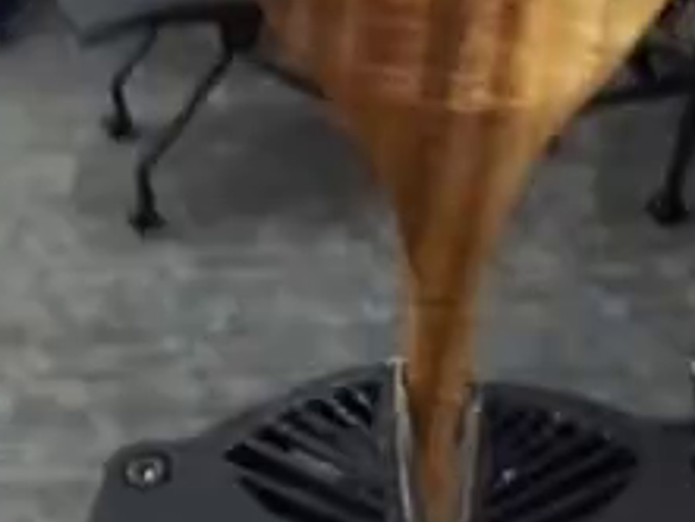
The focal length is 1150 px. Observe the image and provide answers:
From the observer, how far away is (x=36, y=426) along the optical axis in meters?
1.920

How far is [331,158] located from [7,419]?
0.901m

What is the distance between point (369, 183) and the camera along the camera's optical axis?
238.3 cm

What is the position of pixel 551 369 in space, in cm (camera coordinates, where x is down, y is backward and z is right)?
(17.5, -183.1, 33.0)

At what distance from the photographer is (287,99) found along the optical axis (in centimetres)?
275.3

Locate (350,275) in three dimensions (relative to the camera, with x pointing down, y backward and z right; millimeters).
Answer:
(27, -2131, 8)

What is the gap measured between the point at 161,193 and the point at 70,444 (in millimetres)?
750

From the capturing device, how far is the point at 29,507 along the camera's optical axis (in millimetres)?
1764

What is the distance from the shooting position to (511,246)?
2.131 metres

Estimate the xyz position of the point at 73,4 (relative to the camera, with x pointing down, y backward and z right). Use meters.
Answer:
(-0.483, -2.216, -0.512)

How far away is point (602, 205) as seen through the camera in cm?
219.4

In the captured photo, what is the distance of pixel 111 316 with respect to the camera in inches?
84.17

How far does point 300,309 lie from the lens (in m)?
2.072

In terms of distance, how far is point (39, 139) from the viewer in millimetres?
2762

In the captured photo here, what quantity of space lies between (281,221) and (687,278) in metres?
0.807
